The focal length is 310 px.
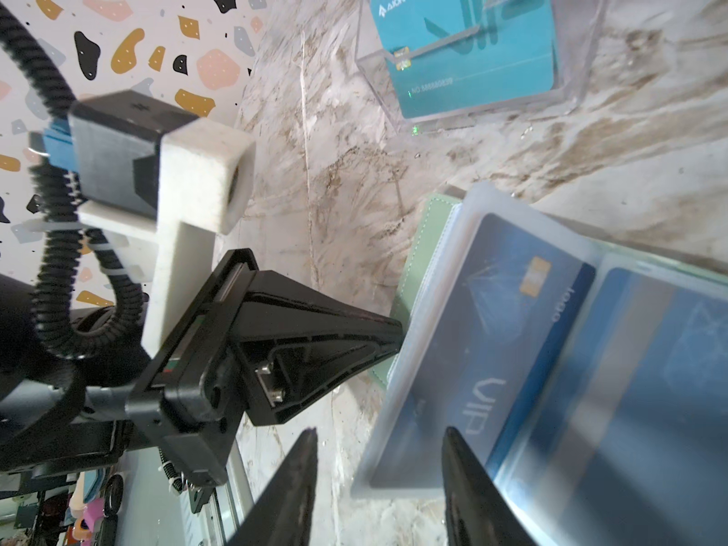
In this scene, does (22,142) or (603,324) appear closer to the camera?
(603,324)

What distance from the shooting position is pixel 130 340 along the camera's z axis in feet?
0.49

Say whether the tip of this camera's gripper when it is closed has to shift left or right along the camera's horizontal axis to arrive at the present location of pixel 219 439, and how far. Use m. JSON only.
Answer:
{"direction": "left", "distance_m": 0.065}

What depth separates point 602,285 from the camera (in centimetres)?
9.6

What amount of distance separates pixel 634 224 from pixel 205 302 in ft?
0.59

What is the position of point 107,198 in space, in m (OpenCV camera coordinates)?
(-0.083, -0.023, 0.104)

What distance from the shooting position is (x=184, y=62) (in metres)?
0.48

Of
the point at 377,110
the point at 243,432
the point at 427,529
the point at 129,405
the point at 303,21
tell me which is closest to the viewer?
the point at 129,405

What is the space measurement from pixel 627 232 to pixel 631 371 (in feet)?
0.15

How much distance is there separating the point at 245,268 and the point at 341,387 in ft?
0.30

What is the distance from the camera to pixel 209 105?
51.8 cm

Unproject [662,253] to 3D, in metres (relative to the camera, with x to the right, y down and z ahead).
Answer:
(0.097, -0.006, 0.094)

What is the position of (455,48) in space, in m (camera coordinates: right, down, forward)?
(0.042, -0.096, 0.137)

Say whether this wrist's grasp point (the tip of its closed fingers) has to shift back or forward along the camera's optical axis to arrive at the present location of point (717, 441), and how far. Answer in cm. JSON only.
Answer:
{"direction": "back", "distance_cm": 2.2}

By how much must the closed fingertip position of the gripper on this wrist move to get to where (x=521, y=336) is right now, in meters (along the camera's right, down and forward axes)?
(0.046, -0.031, 0.000)

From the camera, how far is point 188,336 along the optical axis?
0.13 meters

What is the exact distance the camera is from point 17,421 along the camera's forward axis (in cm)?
14.3

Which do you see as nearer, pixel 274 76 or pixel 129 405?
pixel 129 405

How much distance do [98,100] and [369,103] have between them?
171 millimetres

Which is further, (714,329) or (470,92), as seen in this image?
(470,92)

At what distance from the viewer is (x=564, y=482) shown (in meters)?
0.10

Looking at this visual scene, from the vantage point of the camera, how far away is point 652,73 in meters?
0.10

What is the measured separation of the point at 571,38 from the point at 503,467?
15.4cm

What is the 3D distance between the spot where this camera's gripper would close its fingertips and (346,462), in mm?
108

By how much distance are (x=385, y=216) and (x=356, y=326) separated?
3.00 inches

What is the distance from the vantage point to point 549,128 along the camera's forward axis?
12.8 cm

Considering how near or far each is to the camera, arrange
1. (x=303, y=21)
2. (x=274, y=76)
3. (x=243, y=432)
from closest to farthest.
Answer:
(x=243, y=432)
(x=303, y=21)
(x=274, y=76)
